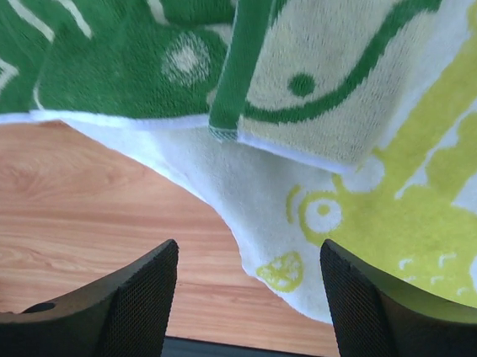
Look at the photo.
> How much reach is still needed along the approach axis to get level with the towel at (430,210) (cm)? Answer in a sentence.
Along the gripper's pointing direction, the towel at (430,210) lies ahead of the fingertips by 3.6 cm.
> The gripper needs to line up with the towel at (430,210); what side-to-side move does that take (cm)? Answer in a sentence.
The lateral move that lines the hand up with the towel at (430,210) is 10.3 cm right.
